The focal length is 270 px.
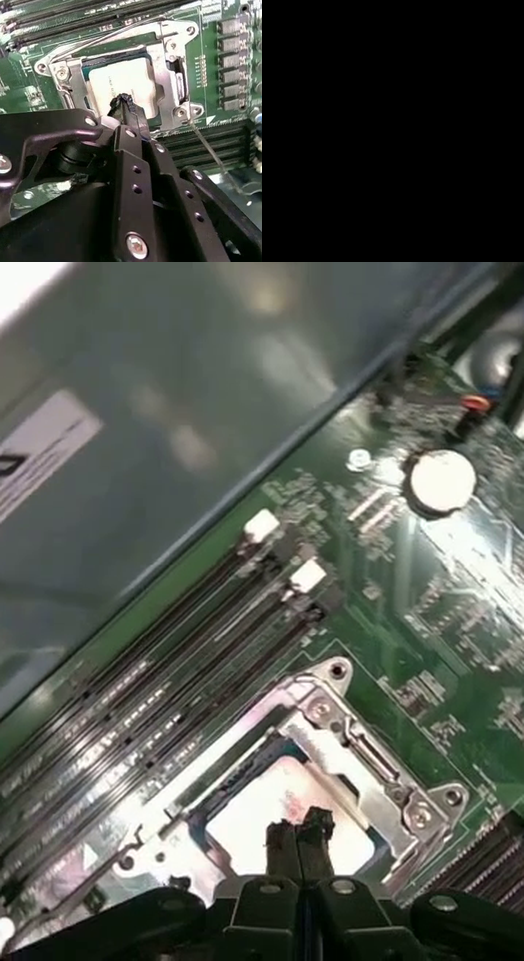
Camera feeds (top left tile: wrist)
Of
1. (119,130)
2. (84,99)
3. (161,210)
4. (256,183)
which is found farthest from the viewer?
(256,183)

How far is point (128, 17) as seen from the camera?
0.511 ft

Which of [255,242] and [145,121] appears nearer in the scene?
[255,242]

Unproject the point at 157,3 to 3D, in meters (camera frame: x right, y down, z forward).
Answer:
(0.015, -0.072, 0.154)

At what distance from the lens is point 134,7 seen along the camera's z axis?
15.3cm

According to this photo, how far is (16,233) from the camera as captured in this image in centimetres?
6.0

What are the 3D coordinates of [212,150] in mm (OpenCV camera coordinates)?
(61, 15, 210)

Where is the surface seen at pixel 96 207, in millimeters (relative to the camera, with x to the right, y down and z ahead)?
(-10, 23, 80)

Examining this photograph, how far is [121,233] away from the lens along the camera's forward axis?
0.065 m

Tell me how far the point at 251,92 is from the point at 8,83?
0.165 meters

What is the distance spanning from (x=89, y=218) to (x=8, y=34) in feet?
0.398

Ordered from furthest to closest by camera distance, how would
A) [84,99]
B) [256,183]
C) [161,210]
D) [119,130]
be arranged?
[256,183], [84,99], [119,130], [161,210]

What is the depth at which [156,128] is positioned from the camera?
196 mm

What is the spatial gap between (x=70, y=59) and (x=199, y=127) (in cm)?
10.5

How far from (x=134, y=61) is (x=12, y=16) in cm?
7.5

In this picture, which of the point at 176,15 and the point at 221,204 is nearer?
the point at 221,204

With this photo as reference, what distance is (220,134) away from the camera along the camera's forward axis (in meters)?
0.206

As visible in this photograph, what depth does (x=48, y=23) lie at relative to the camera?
15.2cm

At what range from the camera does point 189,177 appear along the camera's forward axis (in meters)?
0.120

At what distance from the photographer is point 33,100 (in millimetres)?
180

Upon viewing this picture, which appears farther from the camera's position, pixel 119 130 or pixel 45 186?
pixel 45 186

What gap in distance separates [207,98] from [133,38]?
67 millimetres

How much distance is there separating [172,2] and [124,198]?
123 mm
